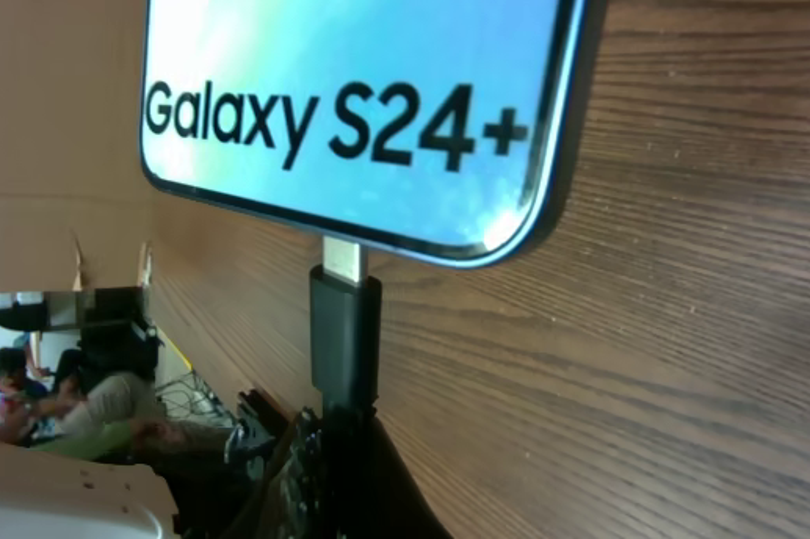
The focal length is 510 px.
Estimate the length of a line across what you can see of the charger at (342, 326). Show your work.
Physical size: about 1.3 cm
Endpoints: (310, 326), (379, 326)
Size in the image = 379 - 310 = 69 px
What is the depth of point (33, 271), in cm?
77.6
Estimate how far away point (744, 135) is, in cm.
20.8
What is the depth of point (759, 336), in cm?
20.7
